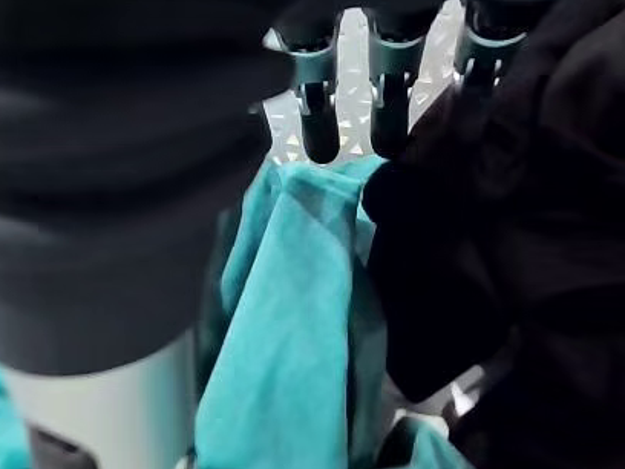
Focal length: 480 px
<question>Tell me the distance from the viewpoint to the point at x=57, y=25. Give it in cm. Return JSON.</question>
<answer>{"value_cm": 4.4}</answer>
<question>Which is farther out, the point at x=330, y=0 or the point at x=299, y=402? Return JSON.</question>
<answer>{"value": "point at x=299, y=402"}</answer>
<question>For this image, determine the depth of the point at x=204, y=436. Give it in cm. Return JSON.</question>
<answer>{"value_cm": 12.6}</answer>
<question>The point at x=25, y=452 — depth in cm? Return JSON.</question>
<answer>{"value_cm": 14.7}</answer>
